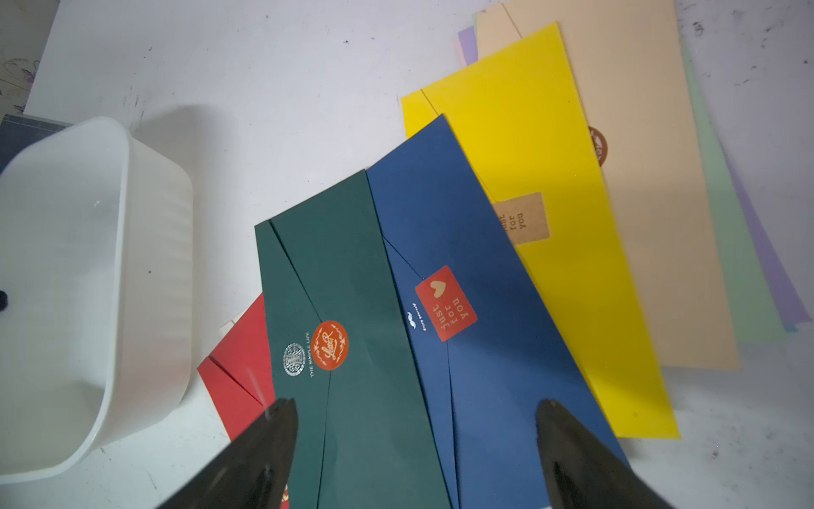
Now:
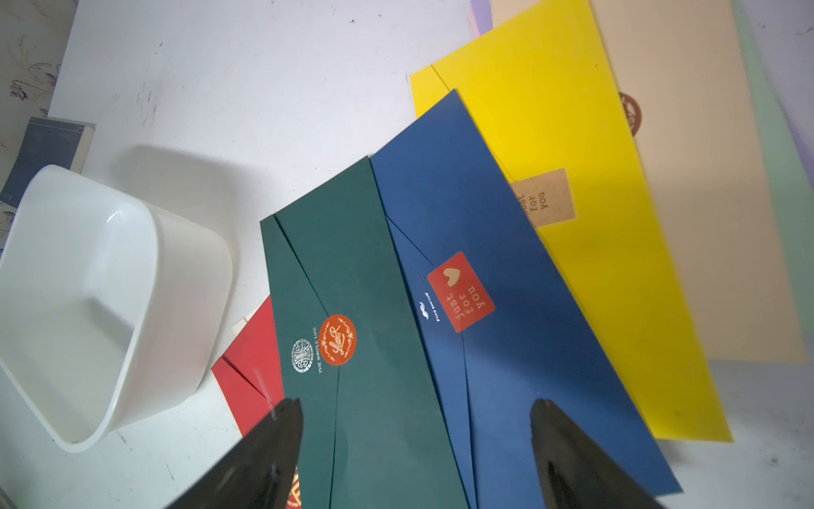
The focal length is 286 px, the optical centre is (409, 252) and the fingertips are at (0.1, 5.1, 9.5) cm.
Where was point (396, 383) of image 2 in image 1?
[386, 387]
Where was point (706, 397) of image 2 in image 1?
[659, 399]
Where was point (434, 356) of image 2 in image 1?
[422, 362]
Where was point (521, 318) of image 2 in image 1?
[501, 329]
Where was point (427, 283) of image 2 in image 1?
[415, 294]
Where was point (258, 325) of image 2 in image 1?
[247, 328]
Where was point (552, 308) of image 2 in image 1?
[528, 320]
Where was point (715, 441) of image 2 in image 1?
[667, 438]
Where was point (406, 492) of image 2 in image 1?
[393, 492]
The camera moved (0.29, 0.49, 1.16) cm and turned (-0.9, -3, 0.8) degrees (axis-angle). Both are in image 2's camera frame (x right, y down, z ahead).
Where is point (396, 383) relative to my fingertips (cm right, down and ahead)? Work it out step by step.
Same point in image 1: (386, 387)
Lens distortion: small
With the camera's turn undone = (386, 387) rotated by (0.9, 3, -0.8) degrees = (403, 381)
Parallax in x = 403 - 396 = 7 px, too small to triangulate
Depth by eye ≈ 17.5 cm
Right of the camera ≈ -0.8 cm
Down from the camera ≈ 7.4 cm
From the fingertips = (right, down, depth) - fingertips = (-0.8, 7.4, 17.5) - (0.1, 5.1, 9.5) = (-0.9, 2.3, 8.0) cm
Would the fingertips close on that exact spot? no
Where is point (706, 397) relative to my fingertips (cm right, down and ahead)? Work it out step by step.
Same point in image 1: (659, 399)
Lens distortion: small
With the camera's turn undone = (659, 399) rotated by (0.9, 3, -0.8) degrees = (687, 397)
Parallax in x = 687 - 706 = -19 px
Pixels from centre = 687 - 409 = 278 px
Depth = (focal length × move right - pixels from centre × move ahead) / parallax = (286 × 0.29 - 278 × 1.16) / (-19) = (82.94 - 322.48) / (-19) = -239.54 / (-19) = 12.6 cm
Right of the camera ≈ 13.1 cm
Down from the camera ≈ 6.0 cm
From the fingertips = (right, down, depth) - fingertips = (13.1, 6.0, 12.6) - (0.1, 5.1, 9.5) = (13.0, 0.9, 3.1) cm
Would the fingertips close on that exact spot? no
